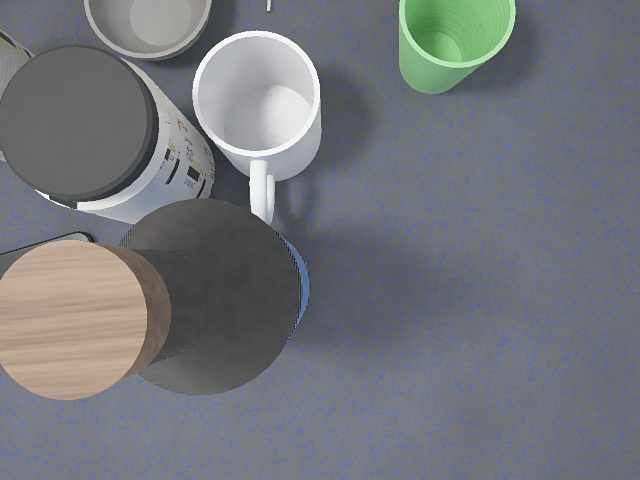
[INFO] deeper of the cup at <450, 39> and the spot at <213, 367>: cup at <450, 39>
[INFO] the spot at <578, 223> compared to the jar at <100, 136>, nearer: jar at <100, 136>
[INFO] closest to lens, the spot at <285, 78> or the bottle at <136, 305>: bottle at <136, 305>
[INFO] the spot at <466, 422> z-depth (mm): 403
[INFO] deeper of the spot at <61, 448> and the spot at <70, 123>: spot at <61, 448>
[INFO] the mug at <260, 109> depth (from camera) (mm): 413
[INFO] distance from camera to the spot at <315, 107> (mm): 327
